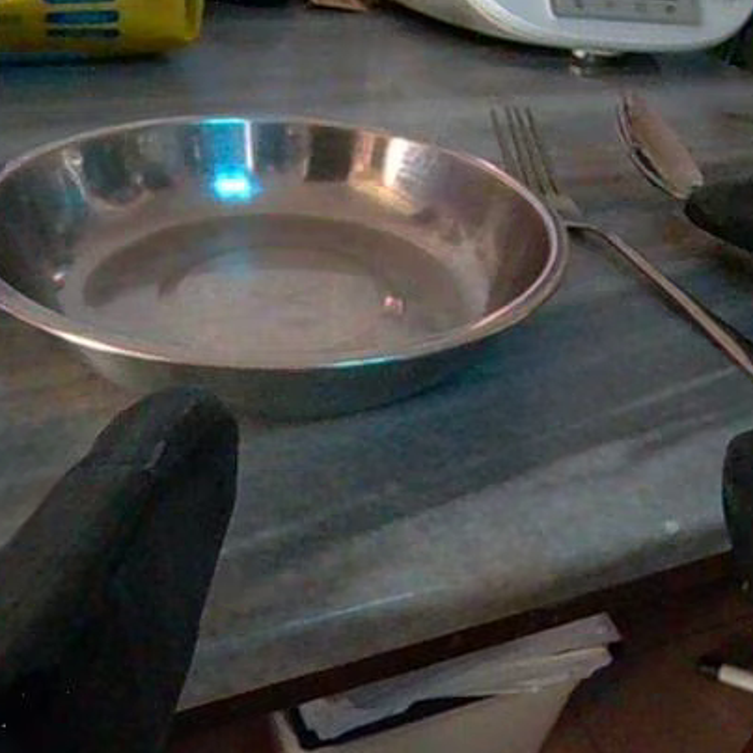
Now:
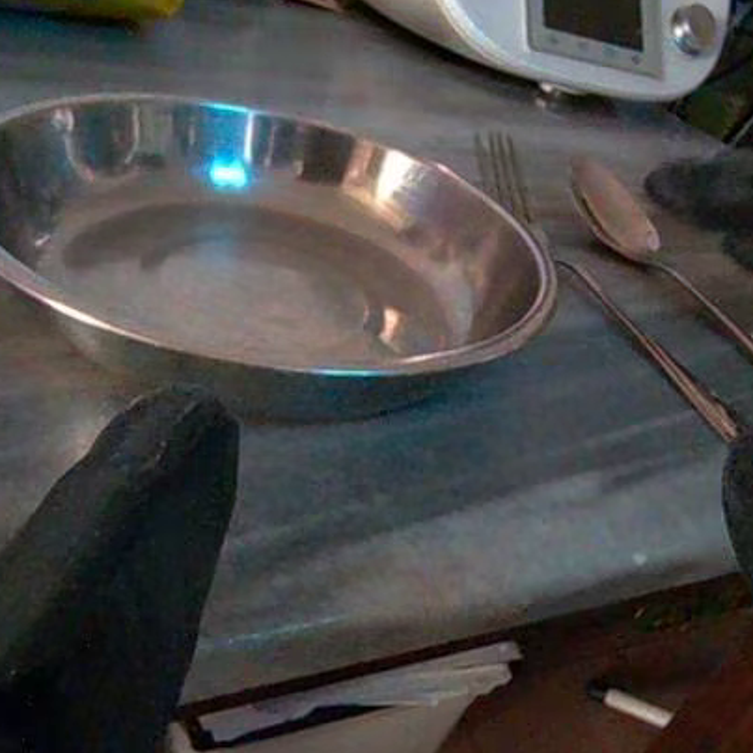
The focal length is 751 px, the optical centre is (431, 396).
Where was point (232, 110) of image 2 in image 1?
[230, 123]
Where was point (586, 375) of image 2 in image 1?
[615, 342]
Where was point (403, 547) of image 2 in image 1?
[415, 534]
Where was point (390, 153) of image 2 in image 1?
[393, 141]
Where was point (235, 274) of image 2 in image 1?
[251, 282]
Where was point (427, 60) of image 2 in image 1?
[454, 45]
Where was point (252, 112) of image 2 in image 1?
[250, 121]
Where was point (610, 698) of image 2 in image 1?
[723, 673]
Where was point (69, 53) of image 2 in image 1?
[98, 92]
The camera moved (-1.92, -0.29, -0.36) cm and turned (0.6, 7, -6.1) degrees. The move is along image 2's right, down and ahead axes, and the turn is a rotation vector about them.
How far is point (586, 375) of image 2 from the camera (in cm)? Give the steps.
Same point in image 1: (615, 342)
Lens distortion: small
Corrected for the turn = (615, 342) rotated by (-0.6, -7, 6.1) degrees = (524, 366)
Disparity in x = 524 - 586 = -62 px
Pixels from centre = 524 - 431 = 93 px
Depth = (focal length × move right - pixels from centre × move ahead) / disparity = (751 × (-1.92) - 93 × (-0.36)) / (-62) = (-1441.92 - (-33.48)) / (-62) = -1408.44 / (-62) = 22.7 cm
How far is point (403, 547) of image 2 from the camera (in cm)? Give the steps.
Same point in image 1: (415, 534)
Lens distortion: small
Corrected for the turn = (415, 534) rotated by (-0.6, -7, 6.1) degrees = (307, 536)
Disparity in x = 307 - 403 = -96 px
Pixels from centre = 307 - 431 = -124 px
Depth = (focal length × move right - pixels from centre × move ahead) / disparity = (751 × (-1.92) - (-124) × (-0.36)) / (-96) = (-1441.92 - 44.64) / (-96) = -1486.56 / (-96) = 15.5 cm
